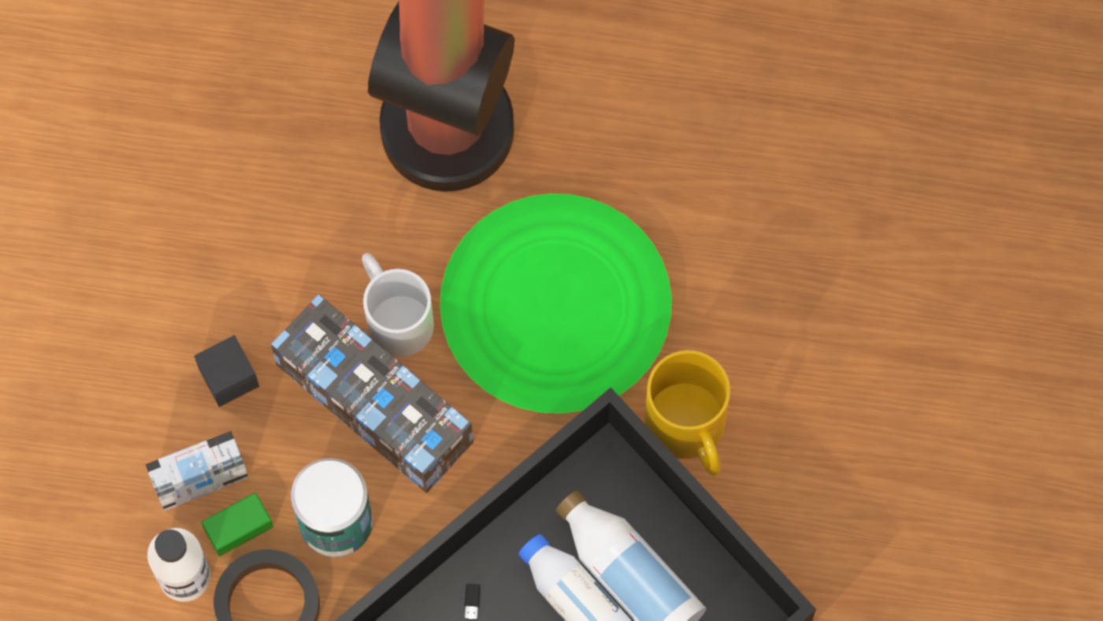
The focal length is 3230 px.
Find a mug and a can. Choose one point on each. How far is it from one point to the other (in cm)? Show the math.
Mug: pixel (397, 309), depth ≈ 330.1 cm
Can: pixel (332, 507), depth ≈ 312.6 cm
Difference across the image ≈ 19.9 cm
Depth difference = 330.1 − 312.6 = 17.5 cm
Total distance = √(difference across the image² + depth difference²) = √(19.9² + 17.5²) = 26.5 cm
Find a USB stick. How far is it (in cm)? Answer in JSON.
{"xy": [472, 600], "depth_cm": 319.6}
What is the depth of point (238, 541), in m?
3.211
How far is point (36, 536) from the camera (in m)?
3.231
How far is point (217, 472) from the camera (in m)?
3.191
